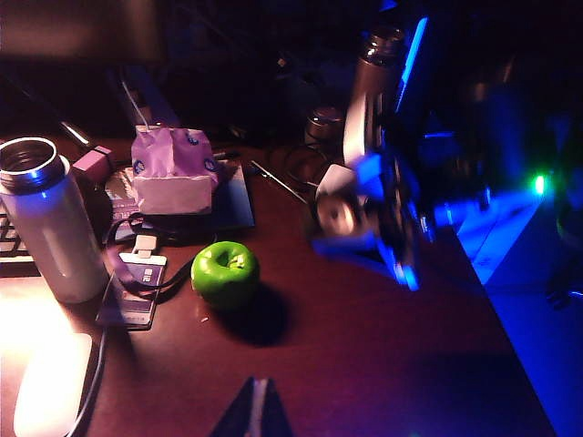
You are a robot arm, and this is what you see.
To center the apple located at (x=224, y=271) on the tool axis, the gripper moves 3.1 in left and 7.9 in down.
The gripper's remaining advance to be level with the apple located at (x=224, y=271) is 12.5 in.
